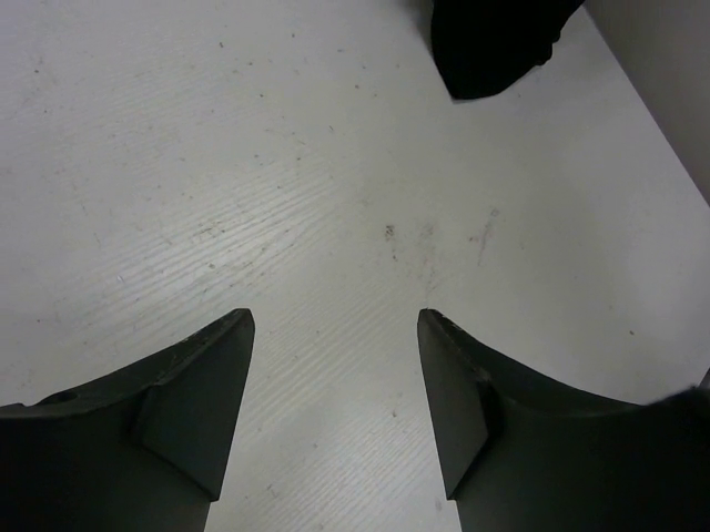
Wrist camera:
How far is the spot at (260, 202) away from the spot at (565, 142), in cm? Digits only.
29.7
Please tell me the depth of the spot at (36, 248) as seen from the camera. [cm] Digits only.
20.4
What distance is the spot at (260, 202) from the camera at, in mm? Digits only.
257
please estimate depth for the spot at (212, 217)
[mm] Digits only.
243
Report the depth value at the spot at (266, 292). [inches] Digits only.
9.7
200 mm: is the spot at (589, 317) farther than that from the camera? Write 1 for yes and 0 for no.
1
